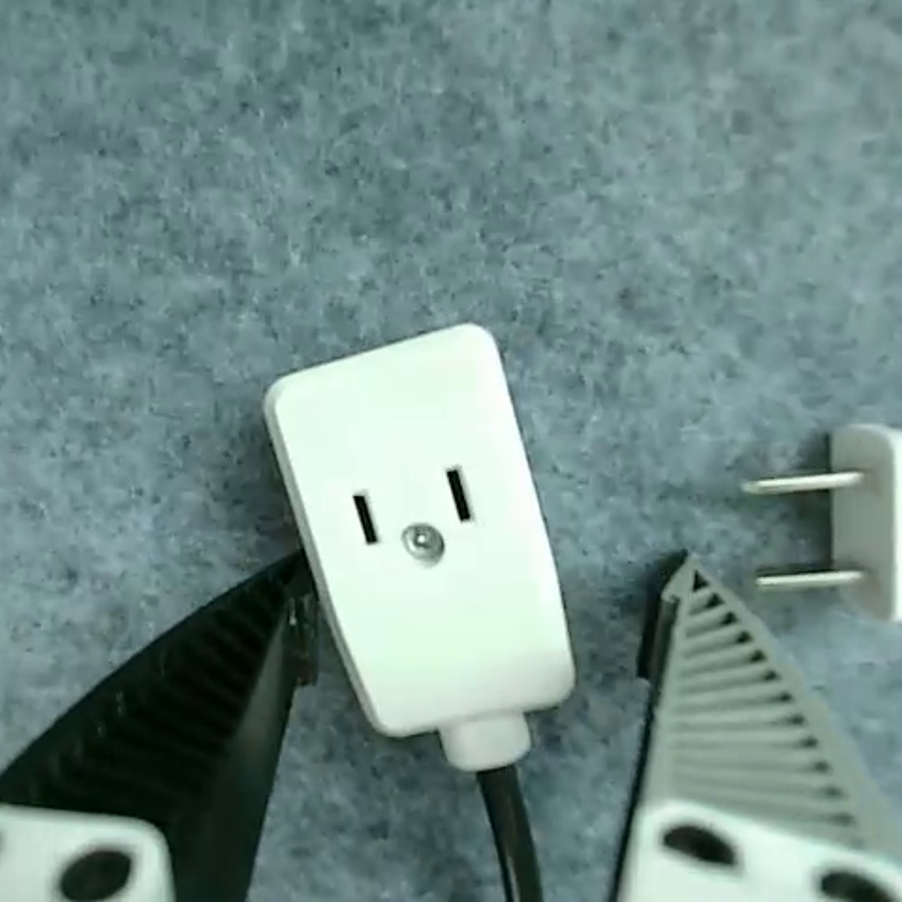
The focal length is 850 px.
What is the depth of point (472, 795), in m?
0.139
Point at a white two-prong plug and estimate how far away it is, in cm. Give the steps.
Position in the image: (893, 480)
Opposite edges: (851, 427), (851, 600)
Apparent size = 600 − 427 = 173 px
Actual size ≈ 2.4 cm
Depth = focal length × actual size ÷ apparent size = 850 × 2.4 ÷ 173 = 11.8 cm
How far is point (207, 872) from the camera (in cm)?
8.3
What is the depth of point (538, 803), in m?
0.138
